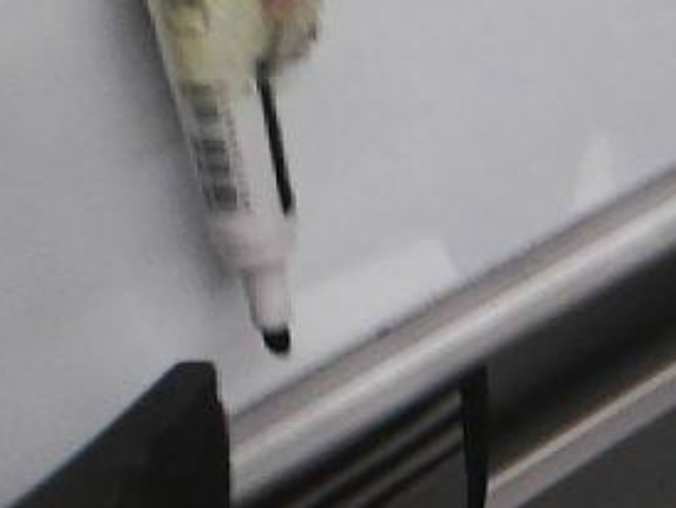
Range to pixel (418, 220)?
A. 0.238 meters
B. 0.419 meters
A
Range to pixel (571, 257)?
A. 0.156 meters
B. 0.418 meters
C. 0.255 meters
C
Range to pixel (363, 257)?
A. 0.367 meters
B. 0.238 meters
B
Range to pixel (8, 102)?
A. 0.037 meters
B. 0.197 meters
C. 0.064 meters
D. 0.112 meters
B
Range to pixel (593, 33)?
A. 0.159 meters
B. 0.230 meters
B
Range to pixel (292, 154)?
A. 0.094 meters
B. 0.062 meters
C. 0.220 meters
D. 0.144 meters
C
